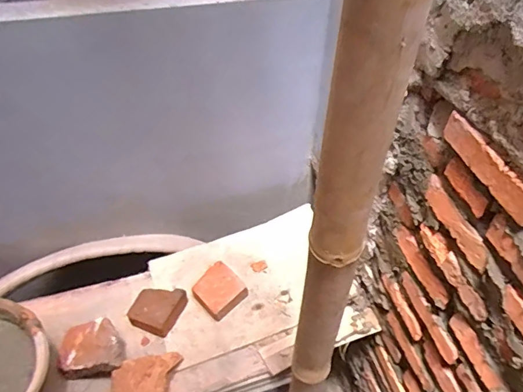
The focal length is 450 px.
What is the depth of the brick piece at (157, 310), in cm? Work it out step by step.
Edges: (181, 289), (153, 335)
Physical size: about 12.4 cm
Size in the image = sqrt((181 - 153)^2 + (335 - 289)^2) = 54 px
Depth = focal length * physical size / size in the image = 450 * 12.4 / 54 = 103.3 cm
